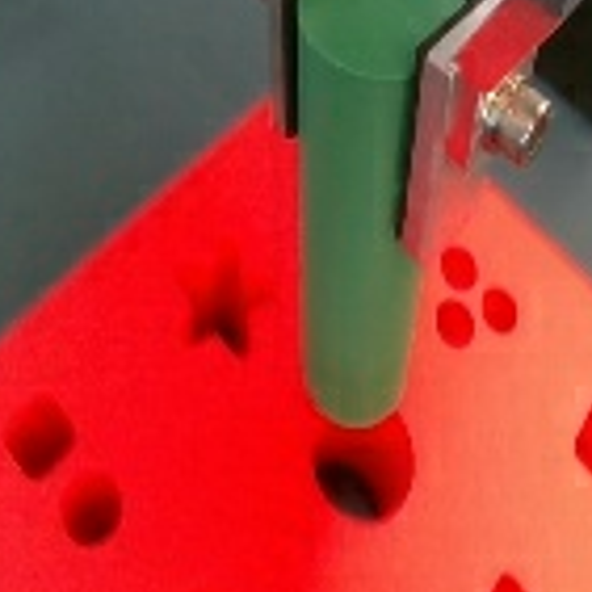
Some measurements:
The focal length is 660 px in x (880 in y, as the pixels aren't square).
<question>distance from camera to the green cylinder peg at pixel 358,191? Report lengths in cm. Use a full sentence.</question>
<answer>Measured from the camera, the green cylinder peg at pixel 358,191 is 13.0 centimeters away.</answer>
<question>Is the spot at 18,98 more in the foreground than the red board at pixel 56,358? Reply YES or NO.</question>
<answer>NO</answer>
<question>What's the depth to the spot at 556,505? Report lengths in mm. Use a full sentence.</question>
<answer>The z-distance from the camera to the spot at 556,505 is 220 millimeters.</answer>
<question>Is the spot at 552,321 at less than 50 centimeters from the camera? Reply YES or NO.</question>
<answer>YES</answer>
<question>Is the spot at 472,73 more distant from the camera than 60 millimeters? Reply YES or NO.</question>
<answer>YES</answer>
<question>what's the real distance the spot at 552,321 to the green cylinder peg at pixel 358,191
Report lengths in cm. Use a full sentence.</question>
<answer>The real-world distance between the spot at 552,321 and the green cylinder peg at pixel 358,191 is approximately 15.0 centimeters.</answer>
